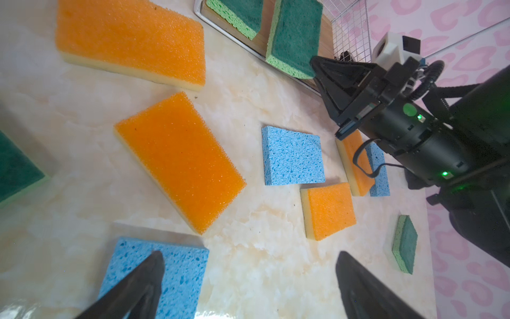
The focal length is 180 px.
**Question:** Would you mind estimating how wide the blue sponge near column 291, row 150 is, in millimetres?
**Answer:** roughly 73 millimetres

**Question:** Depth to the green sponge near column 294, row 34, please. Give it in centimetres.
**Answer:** roughly 23.3 centimetres

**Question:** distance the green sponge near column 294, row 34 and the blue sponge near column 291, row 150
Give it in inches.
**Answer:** roughly 5.6 inches

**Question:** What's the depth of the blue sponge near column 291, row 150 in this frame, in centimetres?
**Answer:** roughly 26.0 centimetres

